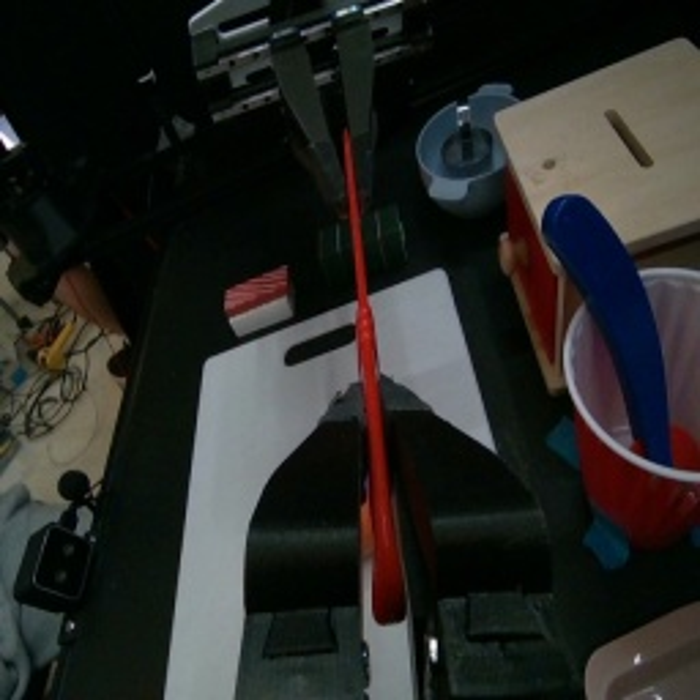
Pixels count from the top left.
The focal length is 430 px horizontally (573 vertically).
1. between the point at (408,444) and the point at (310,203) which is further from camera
point at (310,203)
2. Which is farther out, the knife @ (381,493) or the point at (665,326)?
point at (665,326)
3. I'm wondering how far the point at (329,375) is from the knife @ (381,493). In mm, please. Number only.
345
